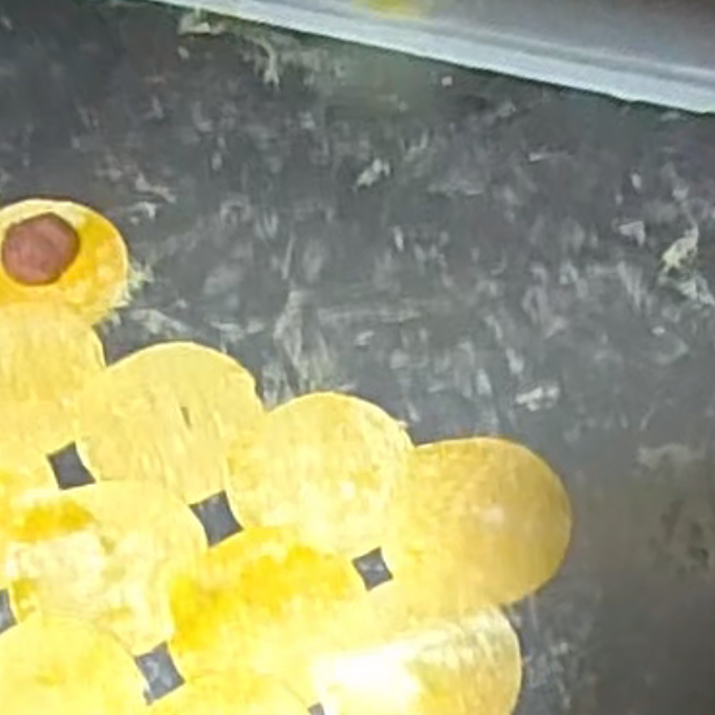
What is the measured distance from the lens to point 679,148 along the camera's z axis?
2.166ft

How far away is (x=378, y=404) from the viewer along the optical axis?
0.588 meters

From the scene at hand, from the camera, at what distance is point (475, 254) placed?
62.9cm

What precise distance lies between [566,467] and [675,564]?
0.212 ft

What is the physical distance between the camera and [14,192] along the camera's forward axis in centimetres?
65.1

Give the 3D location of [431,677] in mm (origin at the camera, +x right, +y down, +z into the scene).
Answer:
(31, 133, 516)

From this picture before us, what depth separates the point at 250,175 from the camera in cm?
65.5

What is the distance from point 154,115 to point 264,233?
0.316 ft

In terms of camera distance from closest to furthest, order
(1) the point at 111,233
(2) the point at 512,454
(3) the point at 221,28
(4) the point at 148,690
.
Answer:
(4) the point at 148,690, (2) the point at 512,454, (1) the point at 111,233, (3) the point at 221,28

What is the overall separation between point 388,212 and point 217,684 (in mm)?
254

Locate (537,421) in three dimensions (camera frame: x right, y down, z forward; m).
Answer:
(0.083, 0.029, 0.578)

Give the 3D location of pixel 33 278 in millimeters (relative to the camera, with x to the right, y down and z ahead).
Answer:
(-154, -37, 618)

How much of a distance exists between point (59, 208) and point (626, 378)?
29.0 cm

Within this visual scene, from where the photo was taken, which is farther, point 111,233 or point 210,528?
point 111,233

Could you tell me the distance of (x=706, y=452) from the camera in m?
0.570

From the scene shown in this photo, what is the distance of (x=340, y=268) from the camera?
62.6 centimetres

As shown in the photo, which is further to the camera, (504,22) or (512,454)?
(504,22)

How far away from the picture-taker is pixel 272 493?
1.849 feet

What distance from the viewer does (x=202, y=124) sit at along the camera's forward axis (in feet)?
2.211

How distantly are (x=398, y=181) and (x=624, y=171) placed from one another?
115 mm

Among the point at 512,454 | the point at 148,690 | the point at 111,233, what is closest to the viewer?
the point at 148,690

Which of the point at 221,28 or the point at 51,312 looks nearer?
the point at 51,312

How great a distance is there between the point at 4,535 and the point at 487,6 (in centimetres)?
39.6
